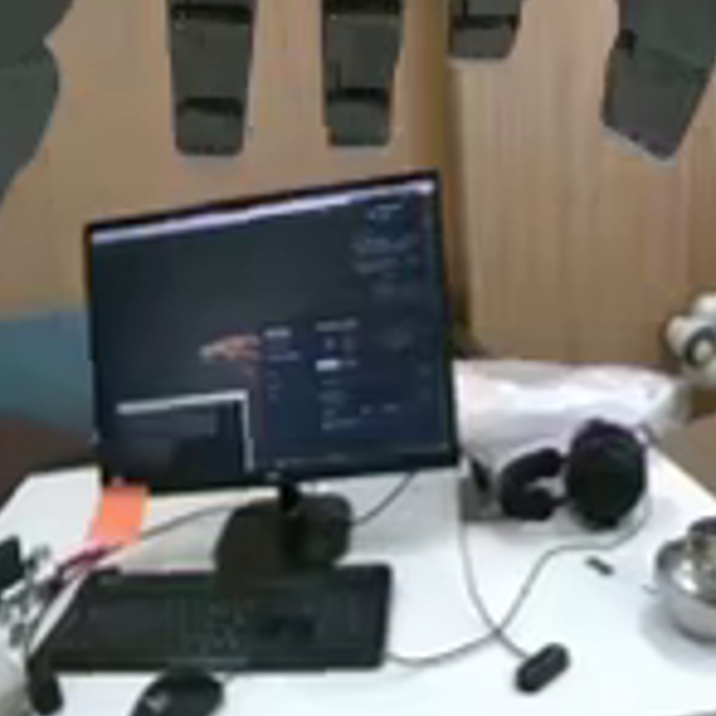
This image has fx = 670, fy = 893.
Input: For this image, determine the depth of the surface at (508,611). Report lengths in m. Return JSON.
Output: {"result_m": 0.852}
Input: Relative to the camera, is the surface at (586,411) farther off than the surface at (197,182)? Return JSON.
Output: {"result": false}
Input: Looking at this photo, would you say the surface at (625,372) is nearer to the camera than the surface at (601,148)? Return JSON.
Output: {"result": true}
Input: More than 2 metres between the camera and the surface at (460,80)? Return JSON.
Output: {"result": true}
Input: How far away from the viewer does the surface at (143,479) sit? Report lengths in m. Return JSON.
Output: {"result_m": 1.019}
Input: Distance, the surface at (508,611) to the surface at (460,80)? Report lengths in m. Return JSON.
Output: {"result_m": 1.881}
